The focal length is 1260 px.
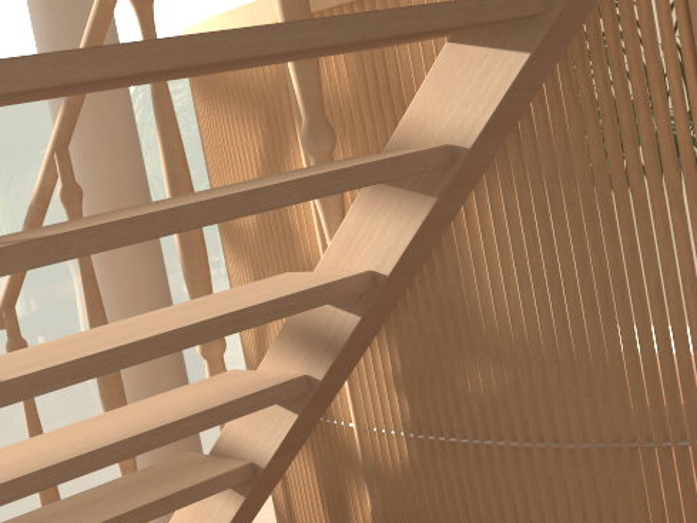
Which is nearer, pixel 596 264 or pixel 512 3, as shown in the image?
pixel 512 3

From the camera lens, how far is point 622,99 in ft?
5.83

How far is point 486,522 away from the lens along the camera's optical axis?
81.3 inches

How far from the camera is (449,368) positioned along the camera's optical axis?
2050mm

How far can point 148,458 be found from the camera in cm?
314

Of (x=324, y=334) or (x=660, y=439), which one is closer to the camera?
(x=660, y=439)

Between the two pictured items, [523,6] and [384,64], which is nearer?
[523,6]

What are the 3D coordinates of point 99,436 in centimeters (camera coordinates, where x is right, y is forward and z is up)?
(-37, 190, -26)

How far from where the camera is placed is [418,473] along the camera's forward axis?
2170 millimetres

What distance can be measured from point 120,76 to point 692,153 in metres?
0.92

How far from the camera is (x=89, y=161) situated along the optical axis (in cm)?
305

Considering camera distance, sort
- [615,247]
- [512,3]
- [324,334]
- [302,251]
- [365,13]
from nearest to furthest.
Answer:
[365,13]
[512,3]
[615,247]
[324,334]
[302,251]

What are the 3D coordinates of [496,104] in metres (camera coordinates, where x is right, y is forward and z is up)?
(0.19, 1.61, 0.20)

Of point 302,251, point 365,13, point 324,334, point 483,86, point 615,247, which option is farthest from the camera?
point 302,251

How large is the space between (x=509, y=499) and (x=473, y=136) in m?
0.66

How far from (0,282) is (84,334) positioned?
123 inches

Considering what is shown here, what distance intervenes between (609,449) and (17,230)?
11.0 feet

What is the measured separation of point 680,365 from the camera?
5.95 ft

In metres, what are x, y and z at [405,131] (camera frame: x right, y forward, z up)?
(0.08, 1.76, 0.18)

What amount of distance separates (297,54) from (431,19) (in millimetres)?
155

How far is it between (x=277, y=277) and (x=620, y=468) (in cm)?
60

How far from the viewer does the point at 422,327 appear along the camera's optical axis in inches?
81.9

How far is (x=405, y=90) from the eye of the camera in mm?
1980
